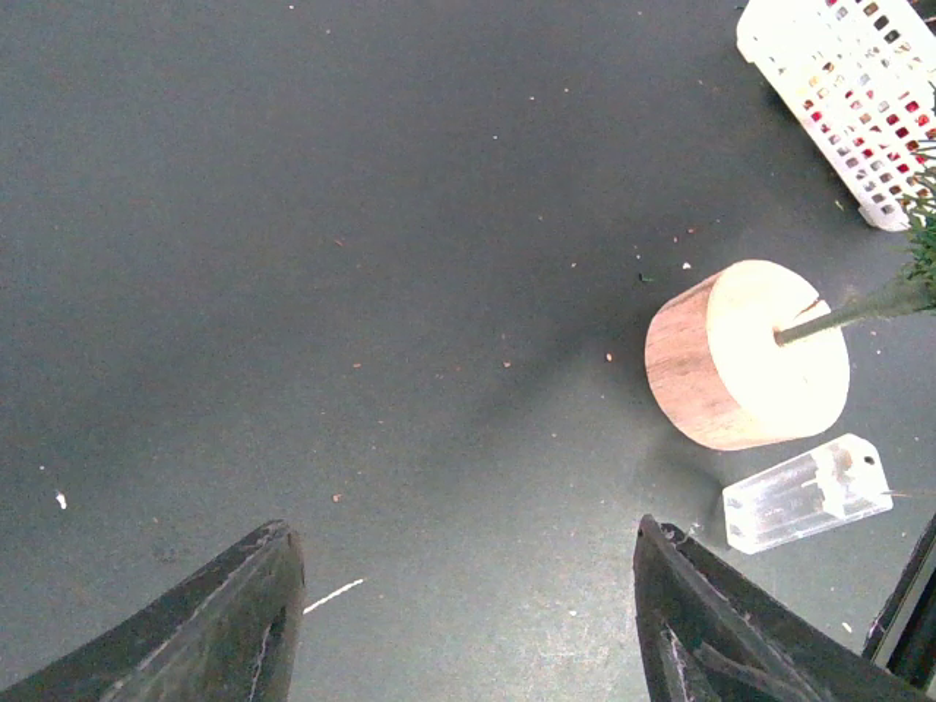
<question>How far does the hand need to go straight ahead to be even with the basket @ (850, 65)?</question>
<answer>Roughly 0.351 metres</answer>
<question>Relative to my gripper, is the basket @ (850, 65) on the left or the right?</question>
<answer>Right</answer>
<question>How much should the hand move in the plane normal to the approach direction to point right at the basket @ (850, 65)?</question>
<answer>Right: 0.244 metres, up: 0.082 metres</answer>
